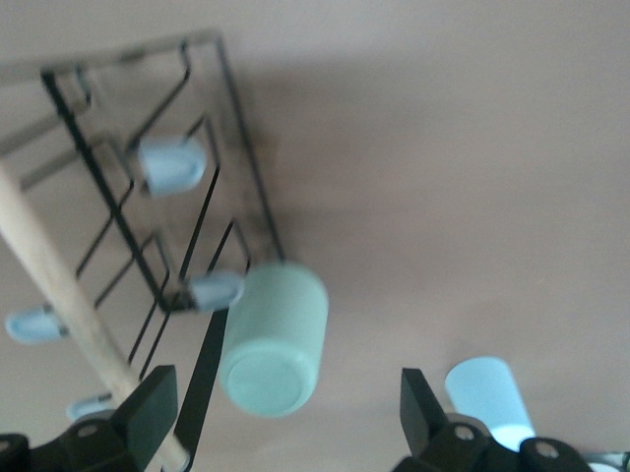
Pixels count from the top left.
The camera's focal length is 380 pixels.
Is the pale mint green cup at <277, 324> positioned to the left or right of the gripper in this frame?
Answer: Left.
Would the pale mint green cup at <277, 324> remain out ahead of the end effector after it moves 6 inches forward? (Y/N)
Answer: N.
